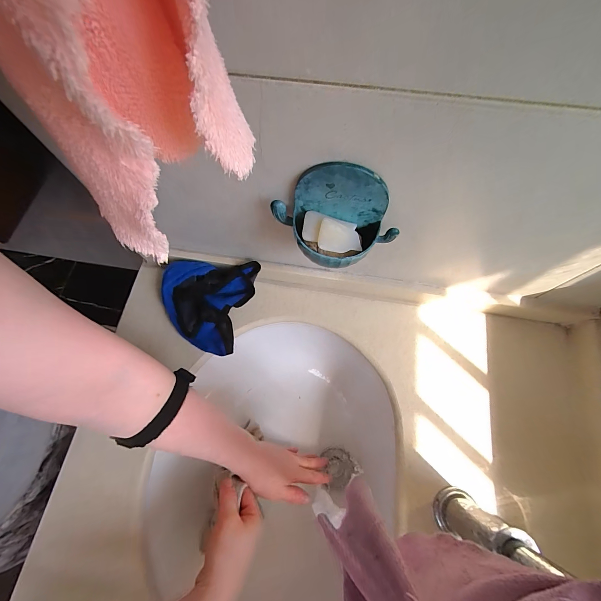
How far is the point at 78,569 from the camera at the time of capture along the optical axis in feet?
1.198

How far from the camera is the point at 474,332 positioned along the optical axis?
0.446 meters

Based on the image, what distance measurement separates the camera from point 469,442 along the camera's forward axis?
0.402m

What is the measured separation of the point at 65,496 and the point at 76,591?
0.345 ft

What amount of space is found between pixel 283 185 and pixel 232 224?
120 mm

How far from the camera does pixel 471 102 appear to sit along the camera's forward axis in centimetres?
19.2

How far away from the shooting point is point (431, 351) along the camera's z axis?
44.6cm

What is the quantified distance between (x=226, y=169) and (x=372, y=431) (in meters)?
0.551

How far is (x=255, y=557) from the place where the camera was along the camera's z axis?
489 millimetres

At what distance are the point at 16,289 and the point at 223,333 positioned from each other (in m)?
0.272

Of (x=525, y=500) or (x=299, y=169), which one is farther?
(x=525, y=500)

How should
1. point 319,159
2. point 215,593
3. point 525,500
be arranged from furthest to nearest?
point 525,500 → point 215,593 → point 319,159

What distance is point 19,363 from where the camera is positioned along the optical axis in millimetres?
203

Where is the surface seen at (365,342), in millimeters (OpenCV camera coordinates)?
(99, 64, 458)

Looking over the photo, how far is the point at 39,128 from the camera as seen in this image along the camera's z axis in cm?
28.7

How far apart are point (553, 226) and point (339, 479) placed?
501 mm

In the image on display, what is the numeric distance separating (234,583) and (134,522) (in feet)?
0.570

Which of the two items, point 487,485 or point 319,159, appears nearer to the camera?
point 319,159

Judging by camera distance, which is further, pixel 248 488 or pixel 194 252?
pixel 194 252

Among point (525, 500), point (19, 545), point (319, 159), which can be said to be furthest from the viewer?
point (19, 545)

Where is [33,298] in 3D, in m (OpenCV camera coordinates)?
(-0.188, -0.001, 0.211)

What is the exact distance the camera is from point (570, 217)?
0.261 m

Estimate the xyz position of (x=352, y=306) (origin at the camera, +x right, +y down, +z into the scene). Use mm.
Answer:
(82, 10, 478)
